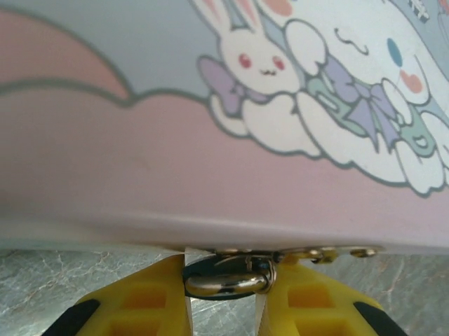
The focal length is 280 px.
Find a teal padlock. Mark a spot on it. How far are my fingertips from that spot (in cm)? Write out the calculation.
Where the fingertips would meet: pixel (224, 270), depth ~ 9.4 cm
Teal padlock: pixel (226, 288), depth ~ 6.3 cm
Forward = object depth - fingertip depth = 6.3 - 9.4 = -3.1 cm
Right of the fingertips ~ 0.0 cm
Down from the fingertips ~ -0.7 cm
Straight-line distance = sqrt(forward**2 + right**2 + down**2) = sqrt((-3.1)**2 + 0.0**2 + (-0.7)**2) = 3.2 cm
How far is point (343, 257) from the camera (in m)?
0.206
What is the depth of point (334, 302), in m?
0.063
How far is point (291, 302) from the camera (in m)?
0.067
